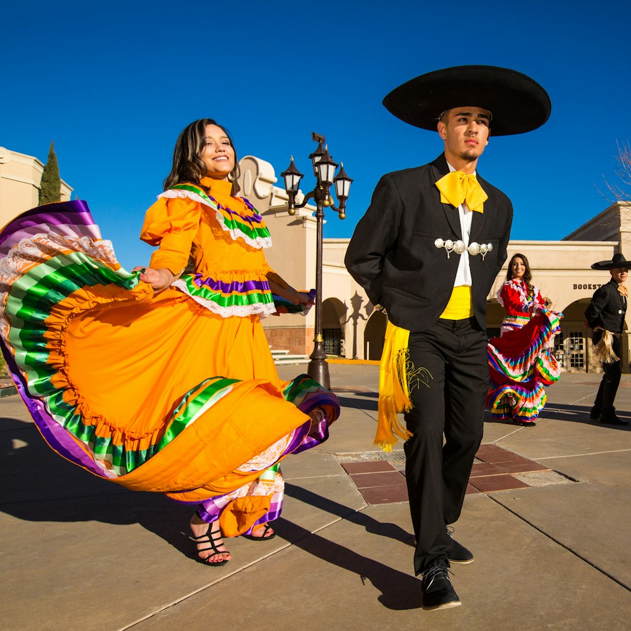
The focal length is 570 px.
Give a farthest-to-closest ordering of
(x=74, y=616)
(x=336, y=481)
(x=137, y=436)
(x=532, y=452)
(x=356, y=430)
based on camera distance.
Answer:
1. (x=356, y=430)
2. (x=532, y=452)
3. (x=336, y=481)
4. (x=137, y=436)
5. (x=74, y=616)

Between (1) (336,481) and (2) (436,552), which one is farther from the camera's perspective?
(1) (336,481)

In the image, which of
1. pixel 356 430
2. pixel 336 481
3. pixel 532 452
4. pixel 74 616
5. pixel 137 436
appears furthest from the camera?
pixel 356 430

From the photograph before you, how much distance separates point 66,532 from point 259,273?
177 centimetres

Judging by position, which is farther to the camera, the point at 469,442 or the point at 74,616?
the point at 469,442

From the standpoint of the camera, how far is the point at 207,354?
279 centimetres

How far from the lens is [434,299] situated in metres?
2.50

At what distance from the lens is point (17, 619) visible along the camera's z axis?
83.5 inches

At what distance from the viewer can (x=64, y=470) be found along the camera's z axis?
448cm

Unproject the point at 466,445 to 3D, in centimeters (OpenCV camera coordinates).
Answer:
(69, 59, 258)

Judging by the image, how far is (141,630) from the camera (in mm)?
2016

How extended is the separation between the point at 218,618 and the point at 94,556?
0.97m

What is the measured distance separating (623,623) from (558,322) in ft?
16.2

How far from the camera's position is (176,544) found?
2.90 m

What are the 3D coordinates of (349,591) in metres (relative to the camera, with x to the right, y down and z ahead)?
(0.14, 1.11, 2.28)

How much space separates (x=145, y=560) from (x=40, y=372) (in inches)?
39.8

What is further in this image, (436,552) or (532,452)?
(532,452)

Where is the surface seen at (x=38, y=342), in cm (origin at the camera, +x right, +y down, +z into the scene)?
(-122, 12, 249)

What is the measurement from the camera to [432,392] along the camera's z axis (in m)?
2.42

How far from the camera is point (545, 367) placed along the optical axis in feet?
21.2

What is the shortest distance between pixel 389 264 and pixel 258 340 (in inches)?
33.4

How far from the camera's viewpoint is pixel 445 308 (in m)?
2.54

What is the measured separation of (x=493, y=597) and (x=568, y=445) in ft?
10.9
